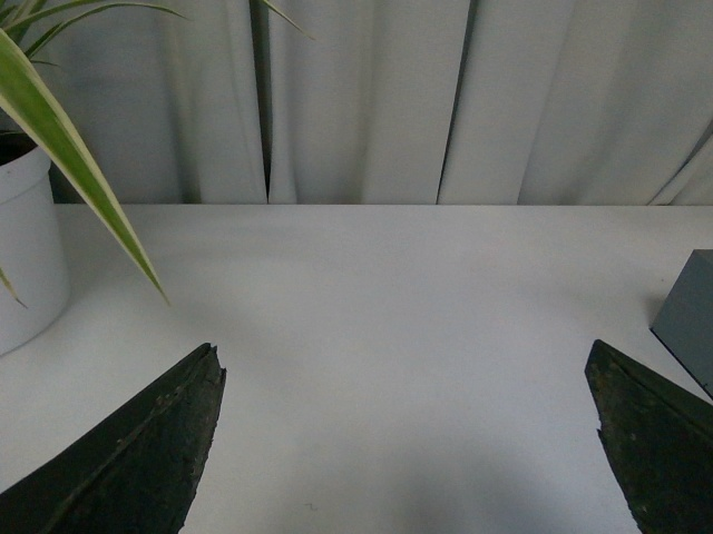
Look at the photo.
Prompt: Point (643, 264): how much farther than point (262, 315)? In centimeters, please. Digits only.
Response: 9.6

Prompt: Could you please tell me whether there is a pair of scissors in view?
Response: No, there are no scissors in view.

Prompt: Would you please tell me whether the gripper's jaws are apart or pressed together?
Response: The gripper's jaws are apart.

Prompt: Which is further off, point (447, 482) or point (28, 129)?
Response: point (447, 482)

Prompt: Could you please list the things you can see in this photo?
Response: Leafy plant, white pot, pale curtain, white surface, dark grey angular object, two dark gripper fingers

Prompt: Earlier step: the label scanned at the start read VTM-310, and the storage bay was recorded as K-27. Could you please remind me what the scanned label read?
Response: The scanned label read VTM-310.

